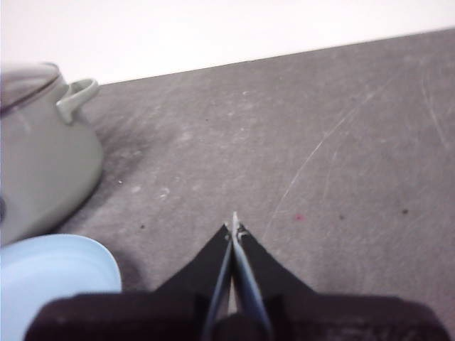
axial distance tip to the plate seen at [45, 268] (centimetres)	12.9
Euclidean distance to the lid from fingertips (centimetres)	41.1
the plate left or right of hand	left
